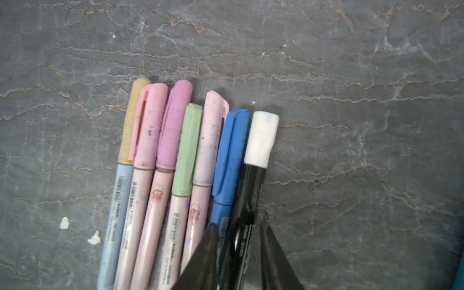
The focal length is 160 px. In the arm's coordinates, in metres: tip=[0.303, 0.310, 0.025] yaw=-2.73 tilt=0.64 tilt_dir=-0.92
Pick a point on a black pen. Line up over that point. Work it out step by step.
Black pen: at (264, 122)
Going straight down, the gripper lands at: (236, 234)
Gap right in the image ≈ 0.017 m
Gap up in the image ≈ 0.060 m
Image right, in the arm's axes = (cos(yaw), sin(yaw)) = (cos(-2.73), sin(-2.73)) = (-0.916, -0.400)
Image up, in the arm's axes = (-sin(yaw), cos(yaw)) = (0.400, -0.916)
Move = gap right · image right + gap up · image up = 0.017 · (-0.916, -0.400) + 0.060 · (0.400, -0.916) = (0.008, -0.062) m
Goal = tip + move = (0.303, 0.310) + (0.008, -0.062) = (0.311, 0.248) m
Length of the move = √(0.008² + (-0.062)²) = 0.063 m
Lined up to begin with (within 0.02 m)? 0.063 ≥ 0.02, so no
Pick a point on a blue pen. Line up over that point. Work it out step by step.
Blue pen: at (228, 163)
Going straight down, the gripper lands at: (236, 234)
Gap right in the image ≈ -0.006 m
Gap up in the image ≈ 0.037 m
Image right, in the arm's axes = (cos(yaw), sin(yaw)) = (cos(-2.73), sin(-2.73)) = (-0.916, -0.400)
Image up, in the arm's axes = (-sin(yaw), cos(yaw)) = (0.400, -0.916)
Move = gap right · image right + gap up · image up = -0.006 · (-0.916, -0.400) + 0.037 · (0.400, -0.916) = (0.020, -0.031) m
Goal = tip + move = (0.303, 0.310) + (0.020, -0.031) = (0.323, 0.279) m
Length of the move = √(0.020² + (-0.031)²) = 0.037 m
Lined up to begin with (within 0.02 m)? 0.037 ≥ 0.02, so no
